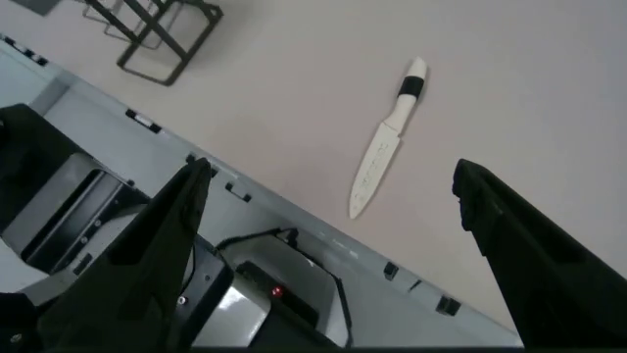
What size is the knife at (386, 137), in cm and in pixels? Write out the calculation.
Real size ≈ 18.2 cm
Opposite edges: (349, 216), (423, 61)
Size in the image = √((423 - 349)² + (216 - 61)²) = 172 px
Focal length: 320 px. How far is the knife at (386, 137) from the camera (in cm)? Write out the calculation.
Distance = focal length · real size / size in the image = 320 · 18.2 / 172 = 33.9 cm
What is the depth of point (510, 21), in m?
0.331
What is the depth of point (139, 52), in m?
0.481
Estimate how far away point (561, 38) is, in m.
0.311
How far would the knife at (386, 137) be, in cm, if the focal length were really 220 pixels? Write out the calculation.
Distance = focal length · real size / size in the image = 220 · 18.2 / 172 = 23.3 cm
